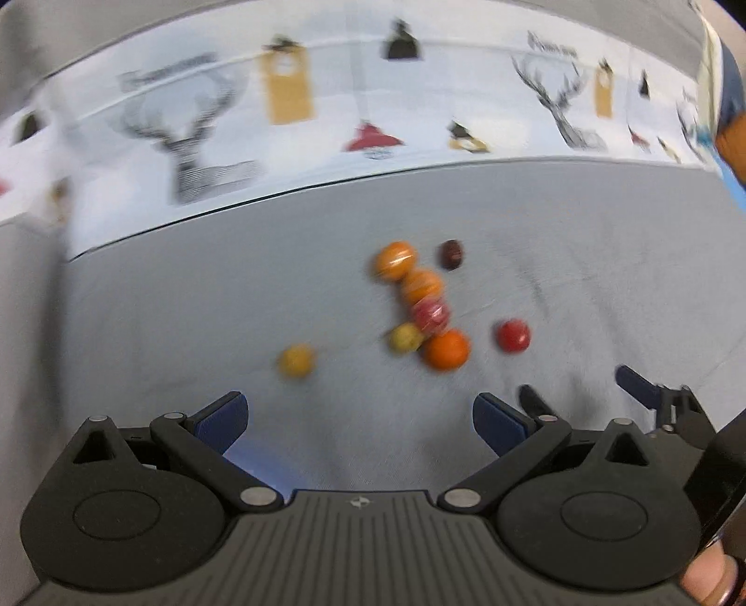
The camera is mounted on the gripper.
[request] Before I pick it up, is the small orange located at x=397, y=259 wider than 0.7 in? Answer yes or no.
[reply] yes
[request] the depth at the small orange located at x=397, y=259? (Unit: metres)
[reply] Measured from the camera, the small orange located at x=397, y=259 is 0.316 m away.
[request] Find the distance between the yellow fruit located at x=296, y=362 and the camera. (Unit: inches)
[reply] The z-distance from the camera to the yellow fruit located at x=296, y=362 is 10.8 in.
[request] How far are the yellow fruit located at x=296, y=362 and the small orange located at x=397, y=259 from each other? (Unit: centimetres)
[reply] The real-world distance between the yellow fruit located at x=296, y=362 and the small orange located at x=397, y=259 is approximately 13.0 cm.
